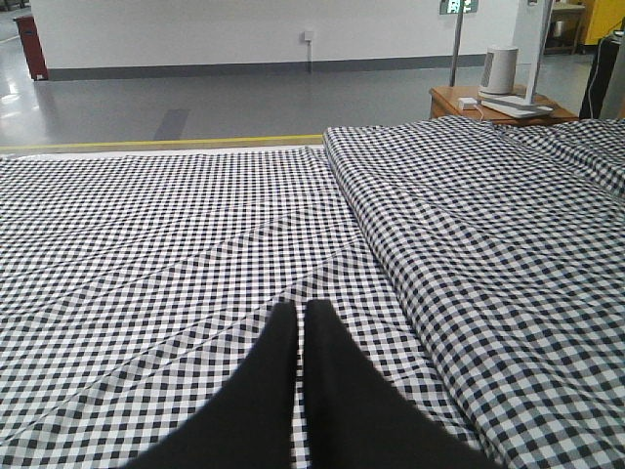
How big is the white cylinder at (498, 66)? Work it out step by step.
Actual size ≈ 17.1 cm
Edge pixels: (495, 92), (502, 47)
Size in the image = √((502 − 495)² + (92 − 47)²) = 46 px
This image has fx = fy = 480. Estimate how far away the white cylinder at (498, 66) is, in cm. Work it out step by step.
Distance = focal length × actual size / size in the image = 480 × 17.1 / 46 = 178.4 cm
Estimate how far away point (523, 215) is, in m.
0.90
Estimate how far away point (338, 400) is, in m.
0.07
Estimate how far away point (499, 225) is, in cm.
88.0
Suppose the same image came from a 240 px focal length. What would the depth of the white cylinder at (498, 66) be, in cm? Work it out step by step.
Distance = focal length × actual size / size in the image = 240 × 17.1 / 46 = 89.2 cm
